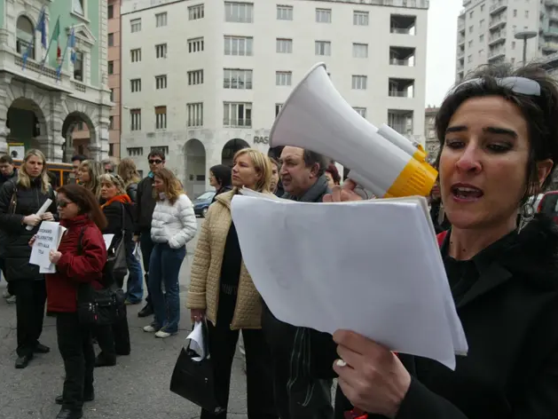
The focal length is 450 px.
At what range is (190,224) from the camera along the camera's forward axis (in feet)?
16.3

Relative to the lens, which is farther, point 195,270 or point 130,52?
point 130,52

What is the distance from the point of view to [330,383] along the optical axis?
4.76ft

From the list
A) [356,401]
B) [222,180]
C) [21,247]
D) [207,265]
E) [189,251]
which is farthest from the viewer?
[189,251]

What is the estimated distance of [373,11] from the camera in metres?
38.3

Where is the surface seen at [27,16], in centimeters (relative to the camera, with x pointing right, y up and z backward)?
(-1340, 1029, -2321)

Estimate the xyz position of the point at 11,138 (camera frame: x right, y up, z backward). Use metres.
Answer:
(-16.85, 4.49, -27.32)

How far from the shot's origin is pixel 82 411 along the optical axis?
324 cm

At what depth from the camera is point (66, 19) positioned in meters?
26.0

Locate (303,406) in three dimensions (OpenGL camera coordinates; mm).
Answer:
(72, -579, -1321)

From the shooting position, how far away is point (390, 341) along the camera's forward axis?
763 mm

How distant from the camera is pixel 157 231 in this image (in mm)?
4917

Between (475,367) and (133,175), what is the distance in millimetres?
6065

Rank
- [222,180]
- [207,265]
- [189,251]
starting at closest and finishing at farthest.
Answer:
[207,265], [222,180], [189,251]

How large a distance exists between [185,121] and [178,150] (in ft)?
8.31

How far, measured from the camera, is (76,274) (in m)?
3.24

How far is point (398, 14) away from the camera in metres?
38.9

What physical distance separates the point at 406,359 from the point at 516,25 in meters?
81.0

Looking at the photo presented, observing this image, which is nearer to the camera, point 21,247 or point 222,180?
point 21,247

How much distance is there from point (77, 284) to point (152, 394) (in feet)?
3.67

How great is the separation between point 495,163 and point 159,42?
41.9 m

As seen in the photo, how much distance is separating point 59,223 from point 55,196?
141cm

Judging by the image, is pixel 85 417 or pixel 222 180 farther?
pixel 222 180
